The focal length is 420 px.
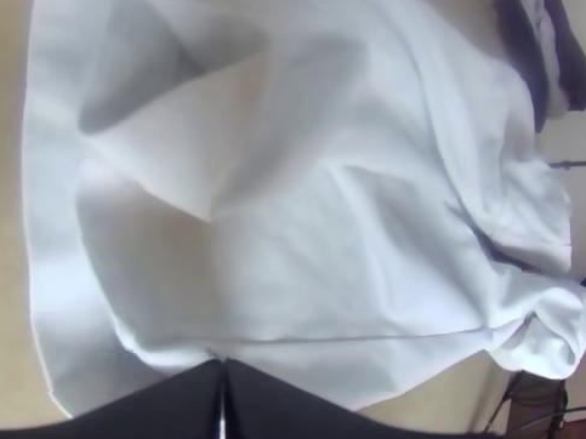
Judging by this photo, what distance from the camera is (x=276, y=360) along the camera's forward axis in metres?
0.174

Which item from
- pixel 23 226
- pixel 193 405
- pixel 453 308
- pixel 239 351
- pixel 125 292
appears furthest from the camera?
pixel 453 308

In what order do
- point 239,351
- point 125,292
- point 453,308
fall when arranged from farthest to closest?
point 453,308
point 239,351
point 125,292

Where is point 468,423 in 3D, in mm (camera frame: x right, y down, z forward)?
(201, 213, 389)

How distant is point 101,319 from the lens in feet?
0.399

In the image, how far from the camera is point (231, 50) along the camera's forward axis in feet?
0.531

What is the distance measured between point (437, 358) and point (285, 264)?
16.4cm

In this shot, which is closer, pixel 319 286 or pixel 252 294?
pixel 252 294

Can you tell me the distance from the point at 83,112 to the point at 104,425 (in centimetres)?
10.6

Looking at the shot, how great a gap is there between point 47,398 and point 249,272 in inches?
3.58

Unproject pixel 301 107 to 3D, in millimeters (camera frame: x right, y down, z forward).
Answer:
(5, -50, 182)

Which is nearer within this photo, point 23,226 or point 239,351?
point 23,226

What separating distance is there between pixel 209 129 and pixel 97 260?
59mm

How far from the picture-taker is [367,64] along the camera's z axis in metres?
0.226

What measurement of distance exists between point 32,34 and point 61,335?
3.94 inches

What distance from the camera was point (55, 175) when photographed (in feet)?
0.375

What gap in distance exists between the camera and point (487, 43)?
0.505 metres

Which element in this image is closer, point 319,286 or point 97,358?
point 97,358

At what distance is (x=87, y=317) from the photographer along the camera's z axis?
0.119m

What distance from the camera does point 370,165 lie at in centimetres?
22.4

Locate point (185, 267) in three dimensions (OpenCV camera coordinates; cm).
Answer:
(-3.9, 1.7, 14.6)

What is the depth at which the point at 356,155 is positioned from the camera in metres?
0.214

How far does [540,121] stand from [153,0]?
2.364 ft
